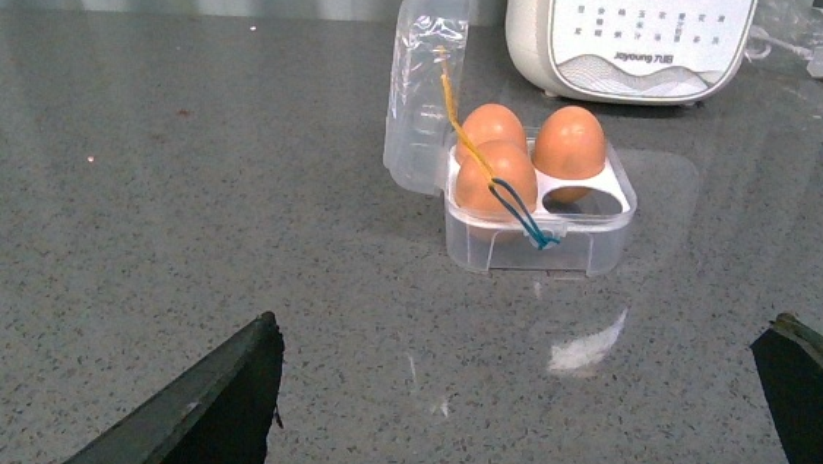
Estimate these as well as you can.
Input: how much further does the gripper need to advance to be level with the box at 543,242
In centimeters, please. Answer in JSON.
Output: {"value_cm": 16.8}
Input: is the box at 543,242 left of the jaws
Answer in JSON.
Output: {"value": false}
